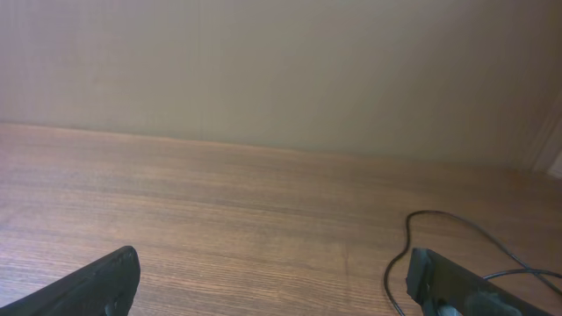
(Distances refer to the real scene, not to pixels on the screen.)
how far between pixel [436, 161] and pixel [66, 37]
84.8 cm
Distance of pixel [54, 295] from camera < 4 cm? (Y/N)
N
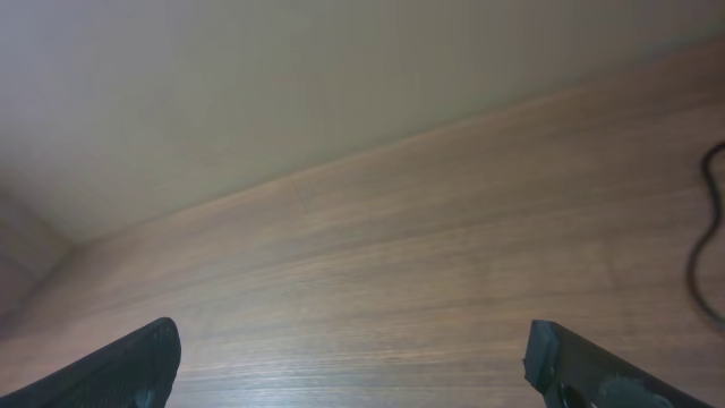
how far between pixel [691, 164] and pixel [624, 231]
10.2 cm
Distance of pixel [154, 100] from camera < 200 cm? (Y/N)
Y
